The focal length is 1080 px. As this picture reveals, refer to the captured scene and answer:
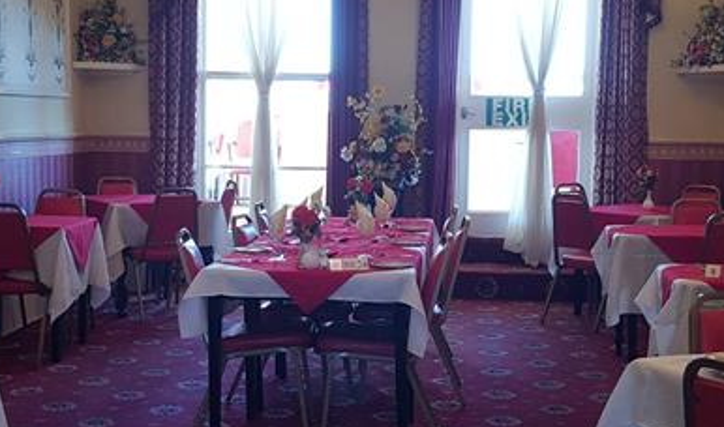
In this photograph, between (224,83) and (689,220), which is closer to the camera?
(689,220)

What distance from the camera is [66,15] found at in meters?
8.81

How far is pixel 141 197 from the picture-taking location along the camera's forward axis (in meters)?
8.52

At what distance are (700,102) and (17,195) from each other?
555 centimetres

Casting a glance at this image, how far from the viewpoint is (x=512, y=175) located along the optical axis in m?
9.42

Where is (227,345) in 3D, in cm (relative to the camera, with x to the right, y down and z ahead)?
(-59, 58, 474)

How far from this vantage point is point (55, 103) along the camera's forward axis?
8.67m

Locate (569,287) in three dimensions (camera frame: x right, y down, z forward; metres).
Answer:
(1.69, 0.61, 8.92)

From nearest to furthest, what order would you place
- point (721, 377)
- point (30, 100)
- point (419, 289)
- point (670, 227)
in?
1. point (721, 377)
2. point (419, 289)
3. point (670, 227)
4. point (30, 100)

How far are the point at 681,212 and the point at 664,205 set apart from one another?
1806 millimetres

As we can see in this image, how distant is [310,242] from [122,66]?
4729 mm

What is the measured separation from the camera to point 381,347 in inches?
186

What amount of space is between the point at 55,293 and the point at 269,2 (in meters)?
3.81

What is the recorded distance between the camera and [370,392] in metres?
5.83

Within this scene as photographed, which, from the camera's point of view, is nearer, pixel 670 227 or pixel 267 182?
pixel 670 227

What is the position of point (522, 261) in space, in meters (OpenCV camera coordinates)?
(1.37, 0.41, 9.31)

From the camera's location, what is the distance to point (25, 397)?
5.61 m

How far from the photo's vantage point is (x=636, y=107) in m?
9.07

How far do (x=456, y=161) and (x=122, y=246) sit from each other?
3063mm

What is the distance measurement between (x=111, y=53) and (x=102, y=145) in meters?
0.85

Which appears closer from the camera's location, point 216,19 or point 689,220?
point 689,220

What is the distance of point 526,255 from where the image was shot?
361 inches

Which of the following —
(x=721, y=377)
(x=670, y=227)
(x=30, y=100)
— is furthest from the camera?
(x=30, y=100)
